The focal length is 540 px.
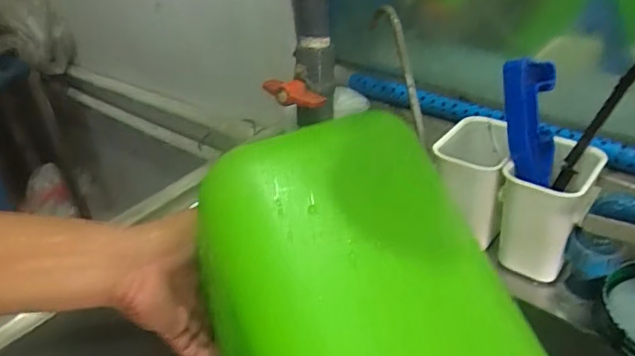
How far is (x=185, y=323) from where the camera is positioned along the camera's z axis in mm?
444

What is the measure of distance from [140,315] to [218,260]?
3.66 inches

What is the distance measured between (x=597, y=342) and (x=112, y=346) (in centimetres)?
49.9

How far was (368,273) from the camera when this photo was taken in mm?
313

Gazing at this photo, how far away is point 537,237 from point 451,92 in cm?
24.1

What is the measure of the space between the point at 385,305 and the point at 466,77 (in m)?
0.44

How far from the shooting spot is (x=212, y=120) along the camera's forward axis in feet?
3.48

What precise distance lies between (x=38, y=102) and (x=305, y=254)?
1192 millimetres

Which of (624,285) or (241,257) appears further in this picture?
(624,285)

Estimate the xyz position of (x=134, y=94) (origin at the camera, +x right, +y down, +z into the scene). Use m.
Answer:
(-0.402, -0.184, 1.192)

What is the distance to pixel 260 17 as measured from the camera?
0.80 m

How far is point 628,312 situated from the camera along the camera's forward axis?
47.3 cm

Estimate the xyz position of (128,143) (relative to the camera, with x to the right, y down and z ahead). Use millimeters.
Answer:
(-459, -84, 1314)

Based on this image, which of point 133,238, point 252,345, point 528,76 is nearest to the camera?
point 252,345

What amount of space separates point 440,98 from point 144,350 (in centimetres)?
46.4

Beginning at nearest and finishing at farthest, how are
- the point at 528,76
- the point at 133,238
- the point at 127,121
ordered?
the point at 133,238 → the point at 528,76 → the point at 127,121

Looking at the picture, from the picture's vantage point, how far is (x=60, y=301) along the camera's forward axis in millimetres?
363

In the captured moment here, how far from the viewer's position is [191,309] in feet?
1.50

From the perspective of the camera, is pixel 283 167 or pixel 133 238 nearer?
pixel 283 167

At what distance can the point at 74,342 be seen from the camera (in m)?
0.57

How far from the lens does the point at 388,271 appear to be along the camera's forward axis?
31.7 centimetres

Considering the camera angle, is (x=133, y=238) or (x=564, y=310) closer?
(x=133, y=238)

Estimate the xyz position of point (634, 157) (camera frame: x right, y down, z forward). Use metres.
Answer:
(0.306, -0.020, 0.523)
